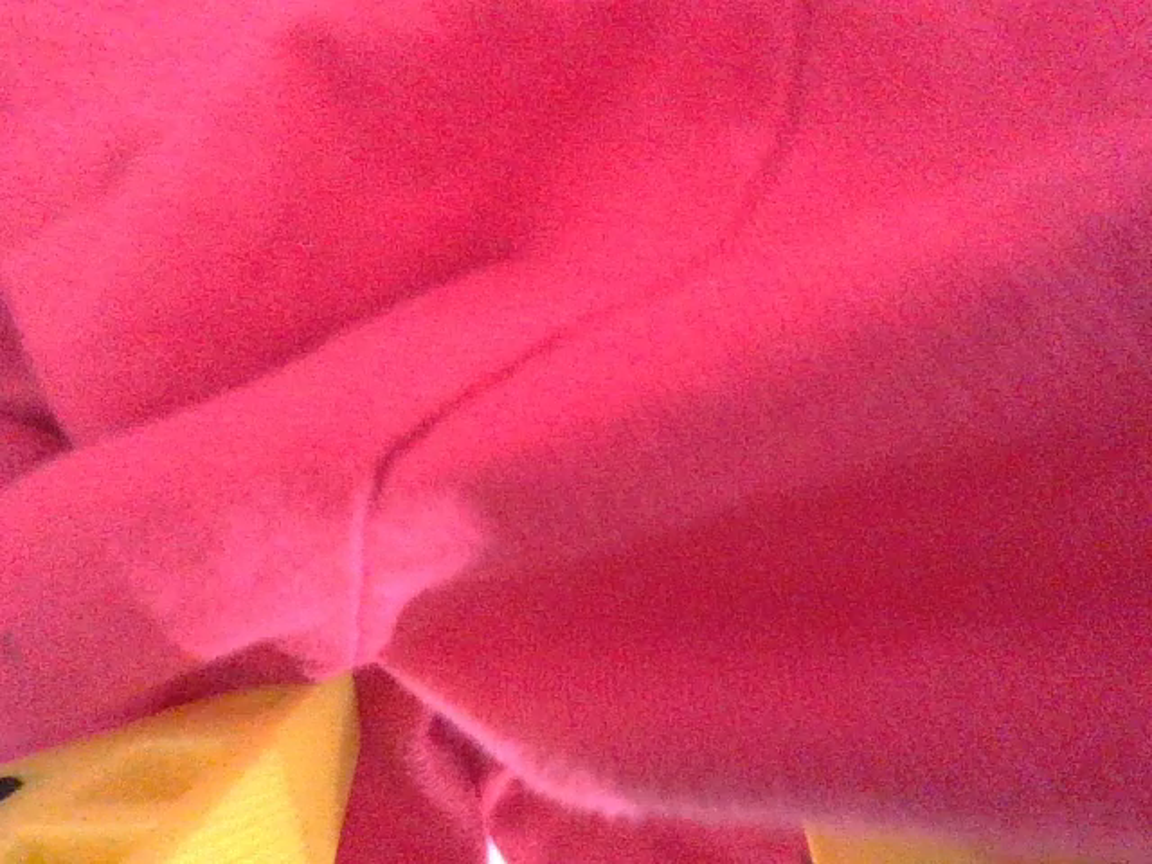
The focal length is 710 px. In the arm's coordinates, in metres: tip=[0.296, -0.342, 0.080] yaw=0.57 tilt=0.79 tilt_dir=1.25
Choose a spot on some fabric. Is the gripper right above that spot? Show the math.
Fabric: pixel (566, 324)
Going straight down, the gripper lands at: (571, 701)
Error right in the image ≈ -0.003 m
Error up in the image ≈ 0.048 m
Image right, in the arm's axes = (cos(yaw), sin(yaw)) = (cos(0.57), sin(0.57)) = (0.842, 0.540)
Image up, in the arm's axes = (-sin(yaw), cos(yaw)) = (-0.540, 0.842)
Move = error right × image right + error up × image up = -0.003 × (0.842, 0.540) + 0.048 × (-0.540, 0.842) = (-0.028, 0.039) m
Target = tip + move = (0.296, -0.342) + (-0.028, 0.039) = (0.268, -0.303) m
Length of the move = √((-0.028)² + 0.039²) = 0.048 m
Lined up (within 0.02 m)? 0.048 ≥ 0.02, so no
